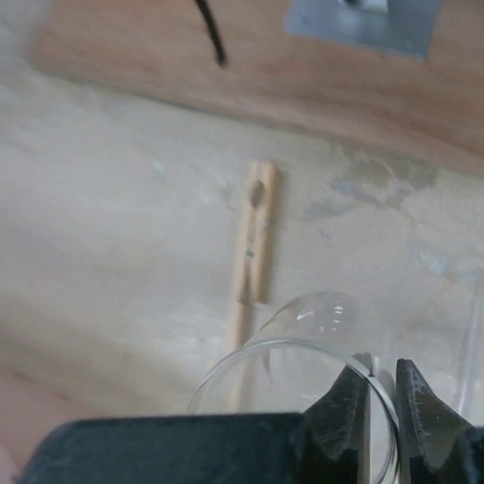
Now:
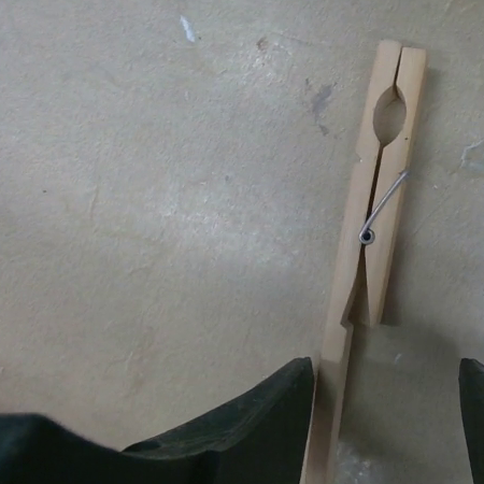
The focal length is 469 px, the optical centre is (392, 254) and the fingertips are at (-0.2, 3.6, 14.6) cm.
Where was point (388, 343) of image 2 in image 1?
[267, 315]
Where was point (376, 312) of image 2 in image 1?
[254, 292]
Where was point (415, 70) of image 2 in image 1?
[268, 172]
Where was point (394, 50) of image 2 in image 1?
[255, 163]
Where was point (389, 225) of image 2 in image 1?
[261, 249]
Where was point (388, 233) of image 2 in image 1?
[261, 254]
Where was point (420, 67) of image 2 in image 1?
[270, 170]
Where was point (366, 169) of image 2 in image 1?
[245, 221]
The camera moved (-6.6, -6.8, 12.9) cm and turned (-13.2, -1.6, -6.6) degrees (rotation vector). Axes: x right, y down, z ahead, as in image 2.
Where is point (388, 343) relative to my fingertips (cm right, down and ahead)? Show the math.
Same point in image 1: (267, 315)
Lens distortion: small
Corrected for the turn = (267, 315) rotated by (13.2, 1.6, 6.6) degrees = (281, 193)
Parallax in y = 193 - 343 = -150 px
Pixels from centre = 193 - 254 = -61 px
Depth = (focal length · move down - pixels from centre · move ahead) / parallax = (469 · (-6.8) - (-61) · 12.9) / (-150) = (-3189.2 - (-786.9)) / (-150) = -2402.3 / (-150) = 16.0 cm
Right of the camera = (x - centre x) · depth / focal length = (388 - 392) · 16.0 / 469 = -0.1 cm
Down from the camera = (y - centre y) · depth / focal length = (343 - 254) · 16.0 / 469 = 3.0 cm
From the fingertips = (right, down, depth) - fingertips = (-0.1, 3.0, 16.0) - (-0.2, 3.6, 14.6) = (0.1, -0.6, 1.4) cm
Between the fingers? maybe
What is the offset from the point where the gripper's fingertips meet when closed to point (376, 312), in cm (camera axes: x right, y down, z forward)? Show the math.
Same point in image 1: (254, 292)
Lens distortion: small
Corrected for the turn = (254, 292) rotated by (13.2, 1.6, 6.6) degrees = (269, 168)
Parallax in y = 168 - 312 = -144 px
Pixels from centre = 168 - 254 = -86 px
Depth = (focal length · move down - pixels from centre · move ahead) / parallax = (469 · (-6.8) - (-86) · 12.9) / (-144) = (-3189.2 - (-1109.4)) / (-144) = -2079.8 / (-144) = 14.4 cm
Right of the camera = (x - centre x) · depth / focal length = (376 - 392) · 14.4 / 469 = -0.5 cm
Down from the camera = (y - centre y) · depth / focal length = (312 - 254) · 14.4 / 469 = 1.8 cm
From the fingertips = (right, down, depth) - fingertips = (-0.5, 1.8, 14.4) - (-0.2, 3.6, 14.6) = (-0.3, -1.8, -0.2) cm
Between the fingers? maybe
